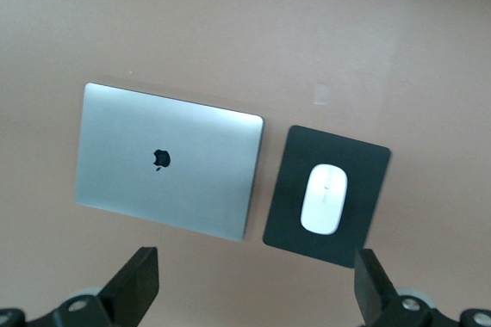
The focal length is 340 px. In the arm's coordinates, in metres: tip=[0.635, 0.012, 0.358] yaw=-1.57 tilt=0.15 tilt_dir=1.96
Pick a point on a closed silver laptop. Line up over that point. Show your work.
Closed silver laptop: at (167, 169)
Where the gripper would land: (303, 135)
Error right in the picture ≈ -0.223 m
Error up in the picture ≈ -0.054 m
Picture right, in the arm's axes = (cos(yaw), sin(yaw)) = (cos(-1.57), sin(-1.57)) = (0.001, -1.000)
Picture up, in the arm's axes = (-sin(yaw), cos(yaw)) = (1.000, 0.001)
Move = error right · picture right + error up · picture up = -0.223 · (0.001, -1.000) + (-0.054) · (1.000, 0.001) = (-0.054, 0.223) m
New position = tip + move = (0.635, 0.012) + (-0.054, 0.223) = (0.581, 0.235) m
Length of the move = √((-0.054)² + 0.223²) = 0.229 m
Already lined up (within 0.02 m)? 0.229 ≥ 0.02, so no
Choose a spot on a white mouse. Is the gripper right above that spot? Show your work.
White mouse: at (325, 198)
Where the gripper would land: (303, 135)
Error right in the picture ≈ 0.034 m
Error up in the picture ≈ -0.100 m
Picture right, in the arm's axes = (cos(yaw), sin(yaw)) = (cos(-1.57), sin(-1.57)) = (0.001, -1.000)
Picture up, in the arm's axes = (-sin(yaw), cos(yaw)) = (1.000, 0.001)
Move = error right · picture right + error up · picture up = 0.034 · (0.001, -1.000) + (-0.100) · (1.000, 0.001) = (-0.100, -0.034) m
New position = tip + move = (0.635, 0.012) + (-0.100, -0.034) = (0.535, -0.022) m
Length of the move = √((-0.100)² + (-0.034)²) = 0.106 m
Lined up (within 0.02 m)? 0.106 ≥ 0.02, so no
